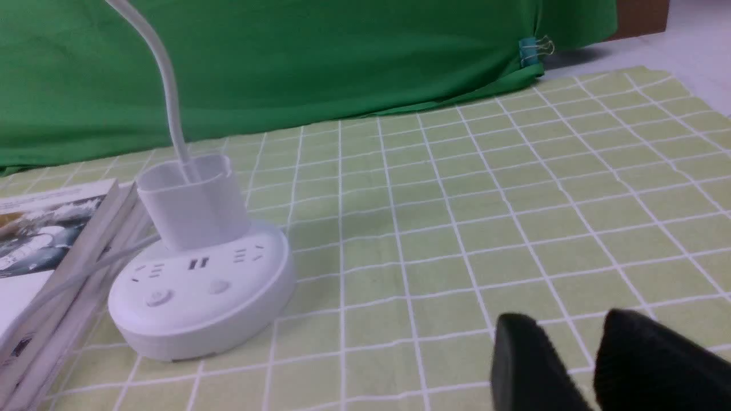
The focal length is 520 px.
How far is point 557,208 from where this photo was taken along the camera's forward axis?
0.429 meters

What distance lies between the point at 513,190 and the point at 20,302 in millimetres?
395

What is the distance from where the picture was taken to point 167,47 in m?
0.600

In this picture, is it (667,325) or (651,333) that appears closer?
(651,333)

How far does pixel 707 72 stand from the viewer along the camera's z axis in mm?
602

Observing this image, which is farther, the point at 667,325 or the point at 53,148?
the point at 53,148

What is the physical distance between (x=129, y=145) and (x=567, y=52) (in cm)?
59.6

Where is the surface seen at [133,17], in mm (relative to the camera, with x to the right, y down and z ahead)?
(-135, -113, 303)

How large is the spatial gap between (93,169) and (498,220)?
0.503 metres

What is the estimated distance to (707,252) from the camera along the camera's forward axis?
0.365 m

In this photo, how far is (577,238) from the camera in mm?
395

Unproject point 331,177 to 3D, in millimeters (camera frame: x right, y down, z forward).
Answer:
(-35, -35, 526)

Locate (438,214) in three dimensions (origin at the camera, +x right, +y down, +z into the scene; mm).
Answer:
(63, 2, 446)

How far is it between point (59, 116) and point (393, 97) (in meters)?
0.416

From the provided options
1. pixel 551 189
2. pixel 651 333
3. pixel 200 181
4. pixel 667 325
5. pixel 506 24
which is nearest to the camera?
pixel 651 333

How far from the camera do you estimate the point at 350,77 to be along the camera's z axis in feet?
2.059

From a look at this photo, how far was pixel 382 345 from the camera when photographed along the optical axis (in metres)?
0.335

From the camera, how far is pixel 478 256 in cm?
39.3

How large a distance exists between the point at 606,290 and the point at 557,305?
0.116 ft

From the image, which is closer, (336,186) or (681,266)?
(681,266)

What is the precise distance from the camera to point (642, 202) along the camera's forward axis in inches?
16.50

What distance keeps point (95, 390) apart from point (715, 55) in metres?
0.748

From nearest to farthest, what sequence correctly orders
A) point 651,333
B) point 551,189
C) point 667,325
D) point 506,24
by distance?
point 651,333, point 667,325, point 551,189, point 506,24
